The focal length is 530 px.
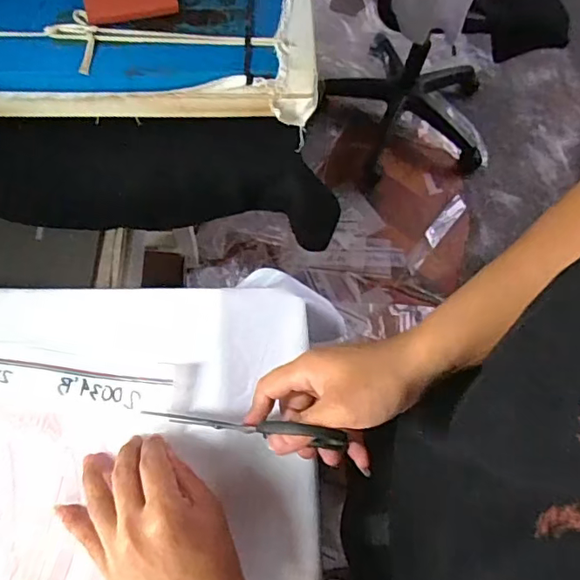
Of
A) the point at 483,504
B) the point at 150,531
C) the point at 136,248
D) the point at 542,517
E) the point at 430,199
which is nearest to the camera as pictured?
the point at 542,517

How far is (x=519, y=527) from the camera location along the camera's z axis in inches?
10.68

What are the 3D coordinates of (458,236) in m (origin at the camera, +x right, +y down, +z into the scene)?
(0.470, -0.149, 1.516)

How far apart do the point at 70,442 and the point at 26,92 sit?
292 mm

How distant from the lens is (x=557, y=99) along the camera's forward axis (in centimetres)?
177.5

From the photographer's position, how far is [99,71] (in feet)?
1.42

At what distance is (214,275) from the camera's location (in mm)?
1254

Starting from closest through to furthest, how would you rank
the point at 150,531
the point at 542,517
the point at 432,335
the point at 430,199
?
the point at 542,517 < the point at 150,531 < the point at 432,335 < the point at 430,199

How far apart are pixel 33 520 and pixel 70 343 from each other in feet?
0.47

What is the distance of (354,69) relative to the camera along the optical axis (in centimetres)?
156.9

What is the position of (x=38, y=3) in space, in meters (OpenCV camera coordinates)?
(-0.220, -0.250, 0.454)

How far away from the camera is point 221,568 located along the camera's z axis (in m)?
0.34

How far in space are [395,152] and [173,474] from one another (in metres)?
1.43

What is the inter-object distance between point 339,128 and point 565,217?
4.312 feet

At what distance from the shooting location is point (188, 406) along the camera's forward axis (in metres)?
0.43

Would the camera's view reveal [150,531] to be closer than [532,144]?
Yes

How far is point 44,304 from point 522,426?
1.290 feet

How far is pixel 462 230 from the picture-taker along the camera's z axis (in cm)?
152.8

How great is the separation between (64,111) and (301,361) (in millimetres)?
298

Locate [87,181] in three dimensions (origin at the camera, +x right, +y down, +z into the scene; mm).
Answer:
(-215, -115, 552)

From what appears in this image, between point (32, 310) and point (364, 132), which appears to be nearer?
point (32, 310)

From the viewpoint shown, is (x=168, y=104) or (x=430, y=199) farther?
(x=430, y=199)

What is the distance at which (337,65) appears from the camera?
1.56 m
